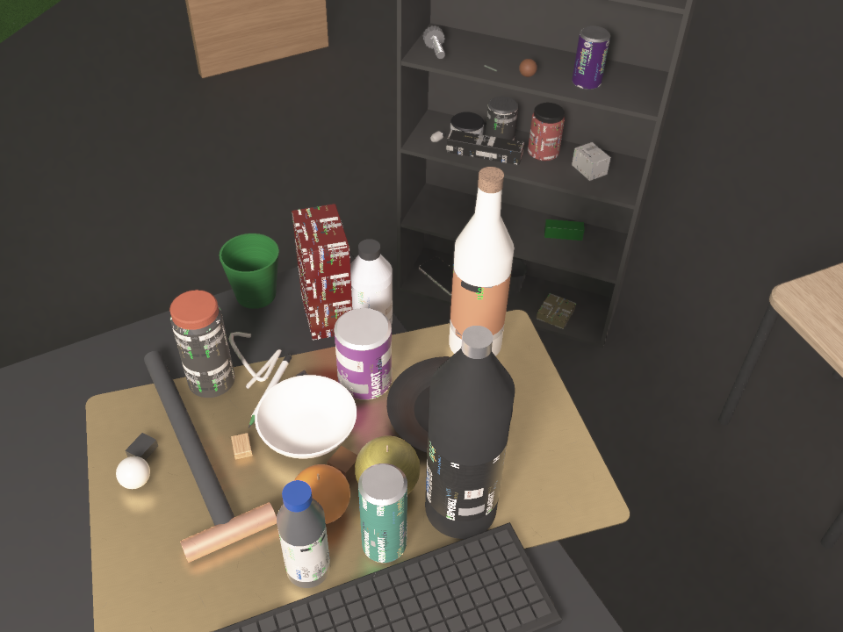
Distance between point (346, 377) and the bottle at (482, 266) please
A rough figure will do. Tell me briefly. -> The direct distance between point (346, 377) and the bottle at (482, 266) works out to 23 cm.
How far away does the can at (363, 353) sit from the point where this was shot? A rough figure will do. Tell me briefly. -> From where the picture was taken, the can at (363, 353) is about 111 cm away.
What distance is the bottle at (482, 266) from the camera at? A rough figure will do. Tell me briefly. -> The bottle at (482, 266) sits 110 cm from the camera.
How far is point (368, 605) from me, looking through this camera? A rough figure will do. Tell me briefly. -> The z-distance from the camera to point (368, 605) is 96 cm.
